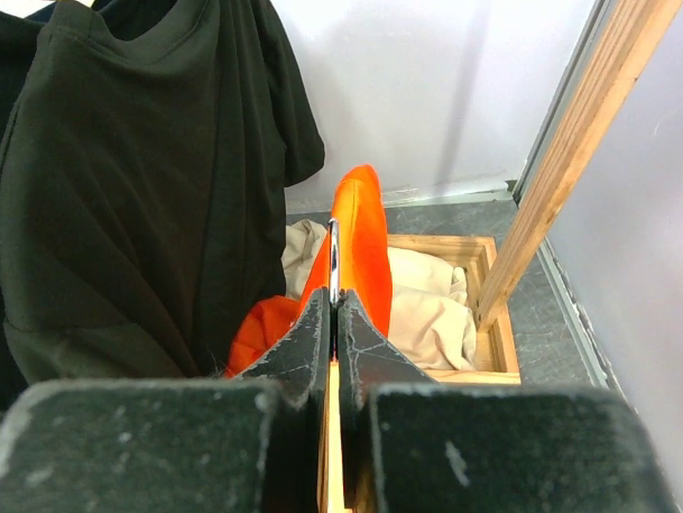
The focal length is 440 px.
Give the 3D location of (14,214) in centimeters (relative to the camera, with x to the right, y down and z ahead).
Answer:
(-13.7, -1.7, 18.1)

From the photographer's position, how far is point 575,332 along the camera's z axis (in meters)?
0.641

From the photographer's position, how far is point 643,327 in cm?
56.3

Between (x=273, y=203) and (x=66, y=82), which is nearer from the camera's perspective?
(x=66, y=82)

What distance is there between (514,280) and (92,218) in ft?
1.510

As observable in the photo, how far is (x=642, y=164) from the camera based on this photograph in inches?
21.08

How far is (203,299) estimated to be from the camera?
428mm

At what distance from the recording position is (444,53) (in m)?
0.592

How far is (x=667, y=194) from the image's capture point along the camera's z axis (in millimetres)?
500

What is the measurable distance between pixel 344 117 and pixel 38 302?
532 mm

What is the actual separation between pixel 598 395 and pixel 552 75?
0.734m

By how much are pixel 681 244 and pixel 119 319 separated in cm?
56.4

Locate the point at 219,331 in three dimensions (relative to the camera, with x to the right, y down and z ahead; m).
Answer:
(-0.130, 0.080, 0.466)

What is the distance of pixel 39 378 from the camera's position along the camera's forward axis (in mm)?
202

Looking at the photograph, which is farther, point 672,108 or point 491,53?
point 491,53

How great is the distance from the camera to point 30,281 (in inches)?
7.38

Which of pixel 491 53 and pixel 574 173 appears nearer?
pixel 574 173

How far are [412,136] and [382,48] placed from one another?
0.532 feet

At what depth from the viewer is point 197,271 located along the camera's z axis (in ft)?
1.331

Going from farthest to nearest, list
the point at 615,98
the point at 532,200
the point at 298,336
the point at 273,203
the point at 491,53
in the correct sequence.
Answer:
1. the point at 491,53
2. the point at 273,203
3. the point at 532,200
4. the point at 615,98
5. the point at 298,336

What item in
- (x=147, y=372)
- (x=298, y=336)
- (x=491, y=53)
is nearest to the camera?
(x=298, y=336)

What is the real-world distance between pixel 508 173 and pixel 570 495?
84.5 cm

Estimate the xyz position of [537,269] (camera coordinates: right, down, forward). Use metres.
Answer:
(0.318, 0.022, 0.707)
